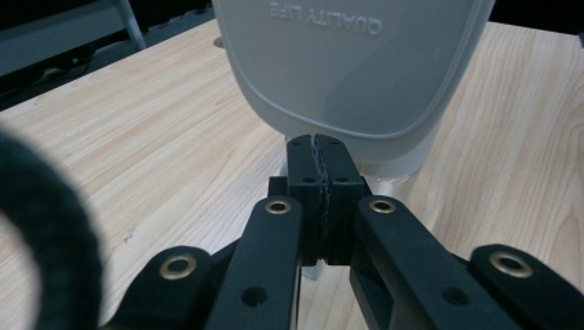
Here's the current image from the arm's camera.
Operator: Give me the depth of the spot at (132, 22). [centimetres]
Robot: The depth is 153.2 cm.
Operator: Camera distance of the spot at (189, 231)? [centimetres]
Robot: Approximately 19.8 cm.
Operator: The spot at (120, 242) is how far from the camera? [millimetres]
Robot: Maybe 193 mm.
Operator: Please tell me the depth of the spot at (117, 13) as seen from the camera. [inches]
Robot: The depth is 58.6 in.
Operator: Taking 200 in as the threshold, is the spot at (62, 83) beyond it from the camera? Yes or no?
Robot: no
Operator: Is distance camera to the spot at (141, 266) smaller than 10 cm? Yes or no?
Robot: no
